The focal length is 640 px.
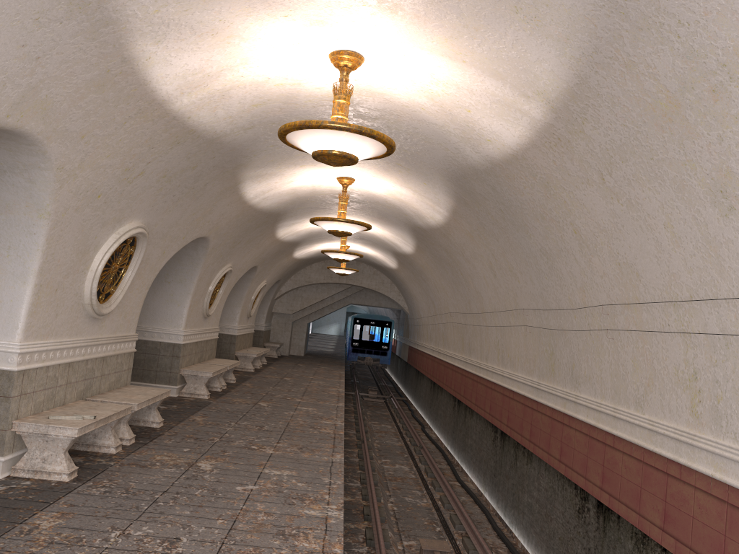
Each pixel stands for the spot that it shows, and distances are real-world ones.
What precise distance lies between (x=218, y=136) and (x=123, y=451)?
372 centimetres

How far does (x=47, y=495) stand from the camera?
546 centimetres

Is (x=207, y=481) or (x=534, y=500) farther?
(x=534, y=500)

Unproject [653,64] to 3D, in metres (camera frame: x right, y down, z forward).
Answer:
(1.61, -1.21, 3.64)

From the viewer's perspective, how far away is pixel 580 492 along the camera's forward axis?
692 cm

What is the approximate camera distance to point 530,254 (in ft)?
25.4

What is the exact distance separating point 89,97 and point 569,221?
4326mm

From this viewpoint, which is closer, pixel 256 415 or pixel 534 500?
pixel 534 500

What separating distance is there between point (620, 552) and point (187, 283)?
854 centimetres

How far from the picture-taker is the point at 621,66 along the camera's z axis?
3853mm

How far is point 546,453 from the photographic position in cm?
784

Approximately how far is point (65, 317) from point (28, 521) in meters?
2.48

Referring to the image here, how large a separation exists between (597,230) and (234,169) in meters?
4.83

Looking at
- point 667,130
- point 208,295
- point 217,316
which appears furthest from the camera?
point 217,316

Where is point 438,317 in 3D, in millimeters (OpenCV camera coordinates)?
(1853, 1096, 17210)

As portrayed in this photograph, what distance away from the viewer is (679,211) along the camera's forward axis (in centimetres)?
434

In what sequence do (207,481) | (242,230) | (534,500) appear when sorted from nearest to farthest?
1. (207,481)
2. (534,500)
3. (242,230)

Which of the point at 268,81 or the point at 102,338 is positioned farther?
the point at 102,338

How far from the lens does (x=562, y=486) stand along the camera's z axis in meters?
7.47

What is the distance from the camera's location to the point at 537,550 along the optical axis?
809cm

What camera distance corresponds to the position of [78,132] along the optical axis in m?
5.12

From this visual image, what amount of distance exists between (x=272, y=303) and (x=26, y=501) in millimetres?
19265

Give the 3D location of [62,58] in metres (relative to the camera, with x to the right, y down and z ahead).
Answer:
(-2.03, -1.44, 4.22)
